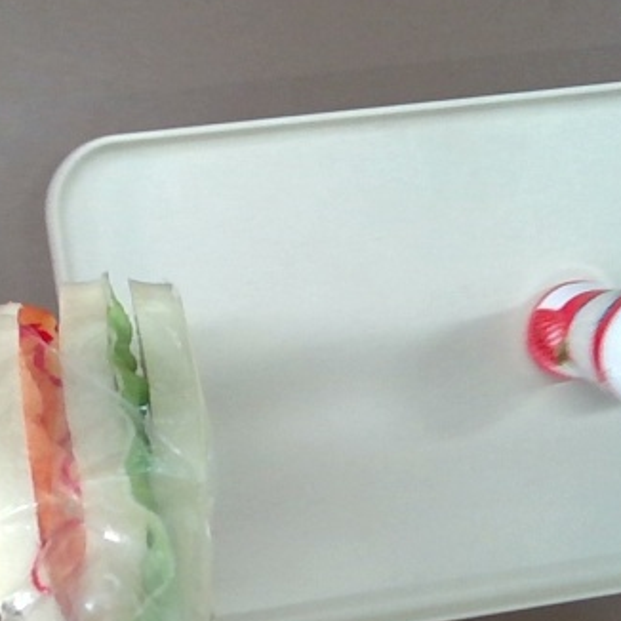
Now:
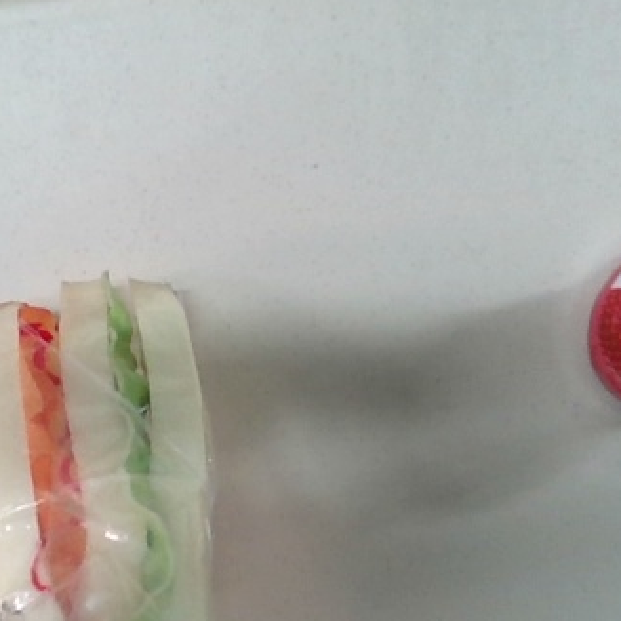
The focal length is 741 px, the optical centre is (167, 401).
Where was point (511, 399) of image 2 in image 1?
[484, 370]
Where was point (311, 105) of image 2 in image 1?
[378, 206]
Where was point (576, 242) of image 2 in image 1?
[520, 282]
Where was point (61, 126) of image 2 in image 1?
[241, 215]
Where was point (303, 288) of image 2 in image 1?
[370, 306]
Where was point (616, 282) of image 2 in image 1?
[540, 305]
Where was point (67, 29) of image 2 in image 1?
[247, 162]
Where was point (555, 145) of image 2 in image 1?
[509, 229]
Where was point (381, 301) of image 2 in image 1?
[413, 314]
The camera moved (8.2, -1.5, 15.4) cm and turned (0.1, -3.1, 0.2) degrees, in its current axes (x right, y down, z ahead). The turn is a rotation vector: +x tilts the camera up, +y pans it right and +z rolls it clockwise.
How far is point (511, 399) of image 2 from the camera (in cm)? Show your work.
In image 1: (484, 370)
Lens distortion: small
Without the rotation = (484, 370) rotated by (-0.1, 3.1, -0.2) degrees = (532, 369)
Disparity in y = 369 − 399 = -30 px
Pixels from centre = 369 − 401 = -32 px
Depth = (focal length × move down − pixels from centre × move ahead) ÷ disparity = (741 × (-1.5) − (-32) × 15.4) ÷ (-30) = (-1111.5 − (-492.8)) ÷ (-30) = -618.7 ÷ (-30) = 20.6 cm
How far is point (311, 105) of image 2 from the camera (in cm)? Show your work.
In image 1: (378, 206)
Lens distortion: small
Without the rotation = (378, 206) rotated by (-0.1, 3.1, -0.2) degrees = (421, 203)
Disparity in x = 421 − 311 = 110 px
Pixels from centre = 421 − 167 = 254 px
Depth = (focal length × move right − pixels from centre × move ahead) ÷ disparity = (741 × 8.2 − 254 × 15.4) ÷ 110 = (6076.2 − 3911.6) ÷ 110 = 2164.6 ÷ 110 = 19.7 cm
